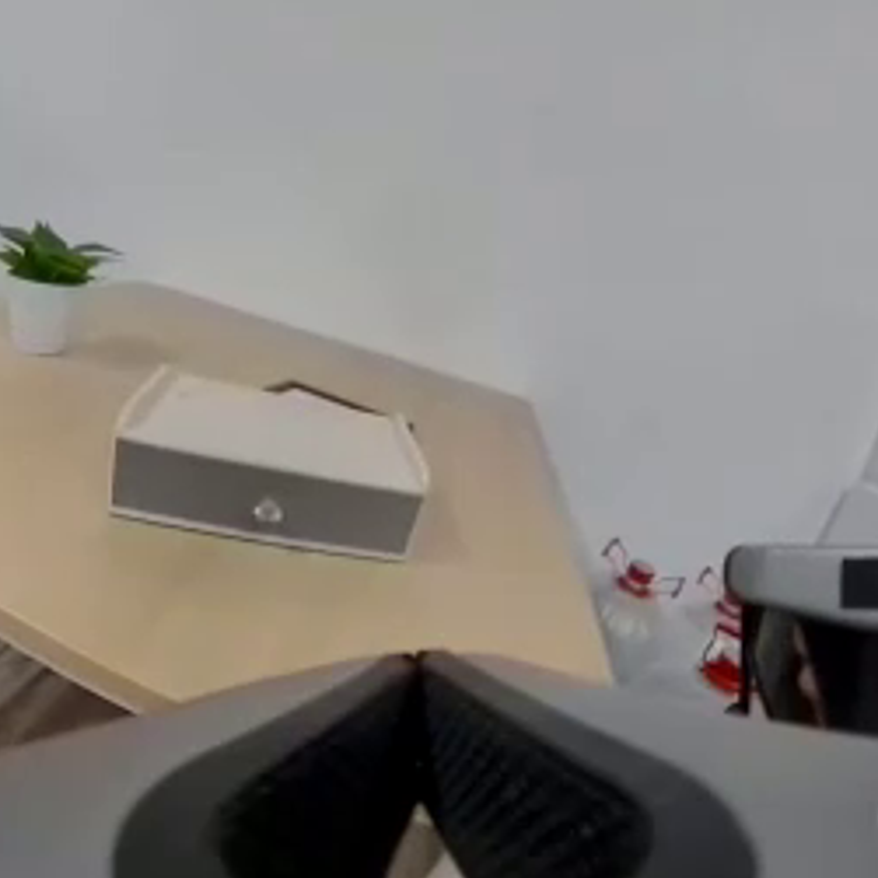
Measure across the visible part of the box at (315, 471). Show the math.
True span ~ 23.8 cm
Opposite edges: (115, 438), (426, 490)
Span in pixels = sqrt((426 - 115)**2 + (490 - 438)**2) = 315 px
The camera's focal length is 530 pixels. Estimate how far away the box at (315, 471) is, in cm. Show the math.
Distance = focal length * true span / span in pixels = 530 * 23.8 / 315 = 40.0 cm
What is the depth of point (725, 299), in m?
1.061
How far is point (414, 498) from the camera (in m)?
0.412
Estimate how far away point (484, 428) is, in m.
0.880
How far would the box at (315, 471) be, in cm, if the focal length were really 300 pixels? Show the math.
Distance = focal length * true span / span in pixels = 300 * 23.8 / 315 = 22.7 cm
